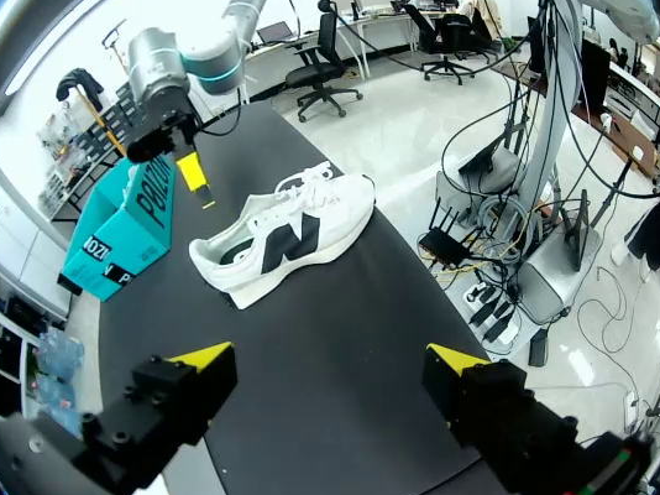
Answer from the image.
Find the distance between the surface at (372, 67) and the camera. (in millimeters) About 2824 millimeters from the camera.
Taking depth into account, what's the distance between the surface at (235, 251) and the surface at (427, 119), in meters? I'd say 2.064 meters.
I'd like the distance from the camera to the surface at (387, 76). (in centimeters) It's 255.6 centimeters away.
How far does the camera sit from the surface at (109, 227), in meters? Maybe 0.385 meters.
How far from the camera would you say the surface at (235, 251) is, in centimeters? 38.4 centimeters or so.
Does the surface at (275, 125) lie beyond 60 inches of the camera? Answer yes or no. No
